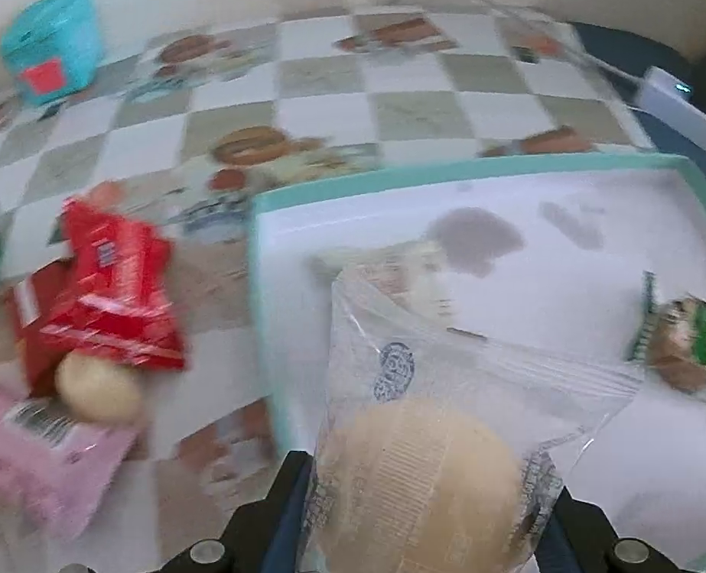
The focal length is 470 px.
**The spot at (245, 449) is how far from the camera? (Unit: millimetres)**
196 millimetres

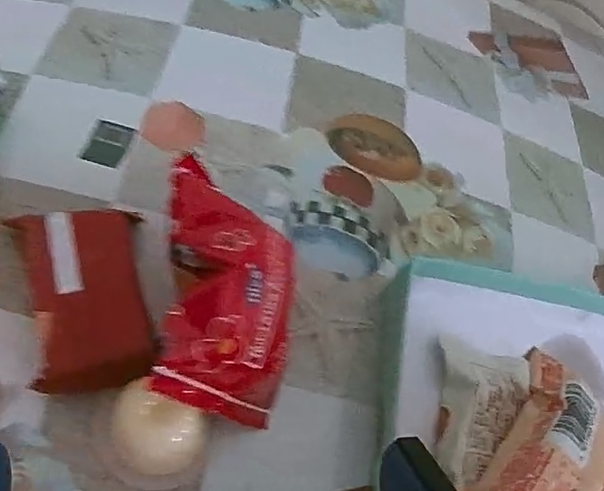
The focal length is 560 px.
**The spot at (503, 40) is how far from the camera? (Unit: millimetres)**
373 millimetres

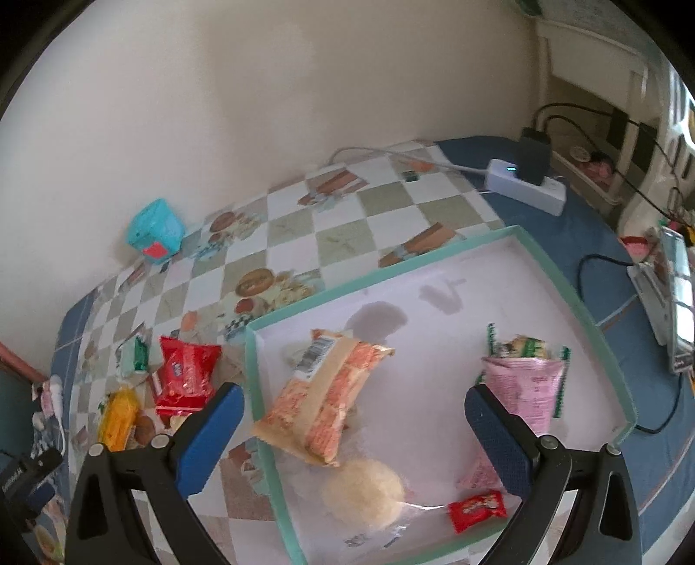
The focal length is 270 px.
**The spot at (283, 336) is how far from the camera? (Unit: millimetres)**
253 millimetres

